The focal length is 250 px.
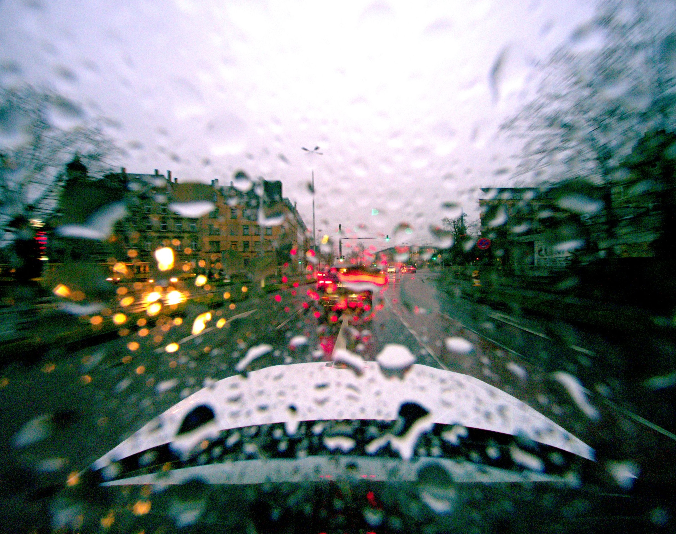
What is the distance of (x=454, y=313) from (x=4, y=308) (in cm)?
2270

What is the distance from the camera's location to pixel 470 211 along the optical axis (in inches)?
527

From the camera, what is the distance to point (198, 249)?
50.9m

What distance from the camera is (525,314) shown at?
8231 millimetres

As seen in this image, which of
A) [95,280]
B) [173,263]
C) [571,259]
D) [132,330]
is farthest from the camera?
[173,263]

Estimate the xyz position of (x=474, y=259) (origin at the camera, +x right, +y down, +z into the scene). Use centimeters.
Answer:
(699, -31, 1348)

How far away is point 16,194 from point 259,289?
17.5m

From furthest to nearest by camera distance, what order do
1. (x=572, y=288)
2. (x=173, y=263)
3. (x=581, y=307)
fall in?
(x=173, y=263)
(x=572, y=288)
(x=581, y=307)

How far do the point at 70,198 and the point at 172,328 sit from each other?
71.0ft

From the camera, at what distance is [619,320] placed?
6.37 metres

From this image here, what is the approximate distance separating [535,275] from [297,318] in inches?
558

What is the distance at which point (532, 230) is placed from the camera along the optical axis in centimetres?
1392

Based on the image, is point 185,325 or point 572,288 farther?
point 572,288

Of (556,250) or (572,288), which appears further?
(556,250)

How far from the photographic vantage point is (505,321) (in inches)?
278

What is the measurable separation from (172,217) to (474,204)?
55075 millimetres

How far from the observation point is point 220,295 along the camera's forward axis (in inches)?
470

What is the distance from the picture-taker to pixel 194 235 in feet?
167

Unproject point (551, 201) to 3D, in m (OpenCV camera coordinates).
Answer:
(10.40, -3.15, 12.58)

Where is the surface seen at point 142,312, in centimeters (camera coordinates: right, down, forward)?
(-596, 138, 752)

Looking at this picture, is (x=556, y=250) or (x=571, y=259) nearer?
(x=571, y=259)

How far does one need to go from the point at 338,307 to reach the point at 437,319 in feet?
9.55

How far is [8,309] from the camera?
50.6 feet
